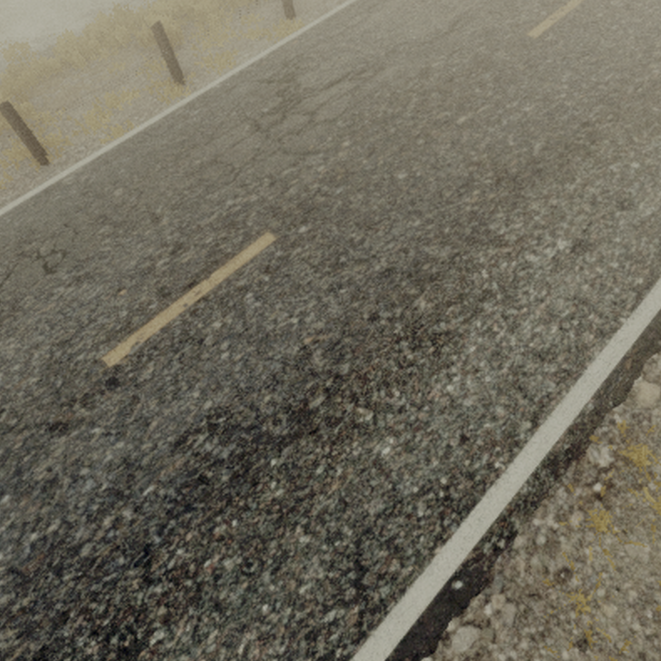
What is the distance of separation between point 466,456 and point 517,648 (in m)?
1.36

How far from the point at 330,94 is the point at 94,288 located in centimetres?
428

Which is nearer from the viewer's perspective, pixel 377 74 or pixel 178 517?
pixel 178 517

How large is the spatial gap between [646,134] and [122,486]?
6855 millimetres

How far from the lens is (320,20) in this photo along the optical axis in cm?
927

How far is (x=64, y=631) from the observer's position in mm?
4274

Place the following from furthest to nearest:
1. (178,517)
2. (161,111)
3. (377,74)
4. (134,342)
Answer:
(161,111) > (377,74) > (134,342) > (178,517)

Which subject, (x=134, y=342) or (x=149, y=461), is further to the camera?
(x=134, y=342)

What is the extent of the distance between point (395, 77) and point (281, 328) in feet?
15.0

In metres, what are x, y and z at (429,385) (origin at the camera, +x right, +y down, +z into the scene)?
(0.91, 0.49, 4.86)

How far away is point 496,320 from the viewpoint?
5108 mm

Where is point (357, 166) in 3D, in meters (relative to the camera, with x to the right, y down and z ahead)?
(0.35, -2.09, 6.64)

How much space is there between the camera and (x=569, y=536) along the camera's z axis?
4.17 metres

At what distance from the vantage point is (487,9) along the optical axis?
8328 millimetres

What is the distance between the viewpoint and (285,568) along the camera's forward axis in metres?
4.25

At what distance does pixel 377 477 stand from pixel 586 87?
5.84 m

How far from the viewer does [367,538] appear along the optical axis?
14.0 ft

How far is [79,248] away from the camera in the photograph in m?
6.72

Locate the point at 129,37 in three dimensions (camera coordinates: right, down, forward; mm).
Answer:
(-3915, -5766, 10368)

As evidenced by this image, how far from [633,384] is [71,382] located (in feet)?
17.6

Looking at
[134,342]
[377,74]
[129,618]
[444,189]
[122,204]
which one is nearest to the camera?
[129,618]

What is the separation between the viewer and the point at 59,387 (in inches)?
217

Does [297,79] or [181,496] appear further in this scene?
[297,79]
